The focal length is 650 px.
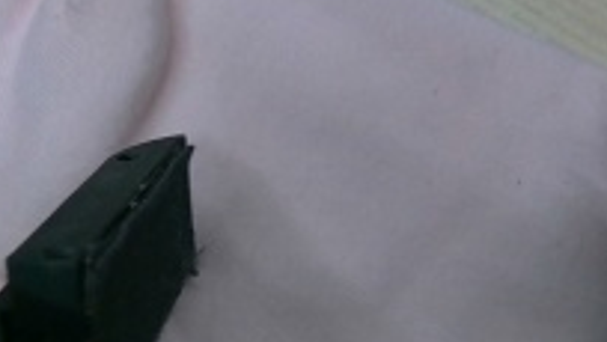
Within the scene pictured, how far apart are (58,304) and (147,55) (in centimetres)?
6.9

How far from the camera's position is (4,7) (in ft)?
0.419

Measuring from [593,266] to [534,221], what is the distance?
0.041 feet

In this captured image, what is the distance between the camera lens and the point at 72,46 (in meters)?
0.125

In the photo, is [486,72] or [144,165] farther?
[486,72]

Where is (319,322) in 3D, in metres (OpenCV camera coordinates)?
(0.003, 0.025, 0.110)

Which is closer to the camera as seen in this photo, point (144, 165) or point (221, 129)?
point (144, 165)

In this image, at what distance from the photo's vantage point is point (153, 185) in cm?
8.0

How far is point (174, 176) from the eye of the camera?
0.086 m

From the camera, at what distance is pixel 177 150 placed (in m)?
0.090

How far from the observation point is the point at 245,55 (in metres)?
0.122

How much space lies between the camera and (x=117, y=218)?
71mm

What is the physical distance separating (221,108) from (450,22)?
0.152ft

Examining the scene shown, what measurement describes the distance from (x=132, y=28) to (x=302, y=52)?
0.108 feet

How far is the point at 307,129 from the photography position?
0.118 meters

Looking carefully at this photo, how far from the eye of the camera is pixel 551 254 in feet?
0.360

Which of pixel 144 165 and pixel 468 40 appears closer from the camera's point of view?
pixel 144 165

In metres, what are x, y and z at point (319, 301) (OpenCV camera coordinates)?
(0.003, 0.022, 0.111)

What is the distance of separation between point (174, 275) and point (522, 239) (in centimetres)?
6.0

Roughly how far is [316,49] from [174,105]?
0.029 meters

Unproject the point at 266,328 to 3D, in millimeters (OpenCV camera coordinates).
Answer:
(-6, 26, 111)
